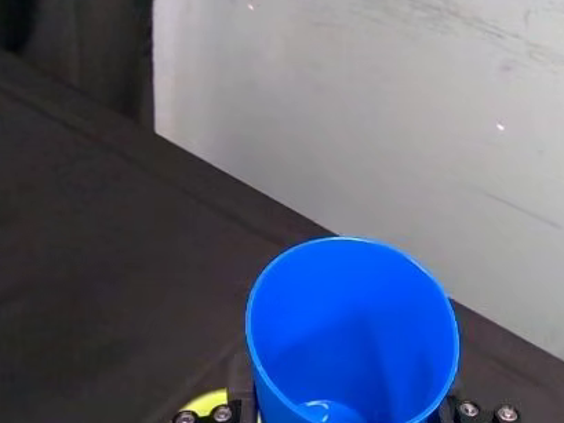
> Straight-line distance, point <17, 353> to the blue cup near <350, 360>? Spell it out.
Twenty-seven centimetres
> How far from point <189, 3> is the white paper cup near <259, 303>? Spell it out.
No white paper cup in this image
> farther from camera: point <204, 349> than point <406, 166>? Yes or no?
No
> Point <87, 240> or point <435, 263>, farther from camera?
Point <435, 263>
